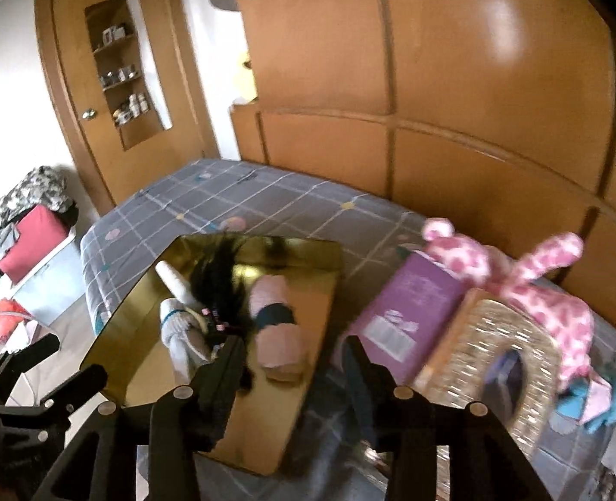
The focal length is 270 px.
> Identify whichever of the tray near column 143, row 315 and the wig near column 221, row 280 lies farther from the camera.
tray
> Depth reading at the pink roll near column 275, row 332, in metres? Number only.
0.247
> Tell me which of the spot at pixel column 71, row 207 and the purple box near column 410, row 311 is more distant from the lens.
spot at pixel column 71, row 207
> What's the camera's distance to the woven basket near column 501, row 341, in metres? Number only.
0.146
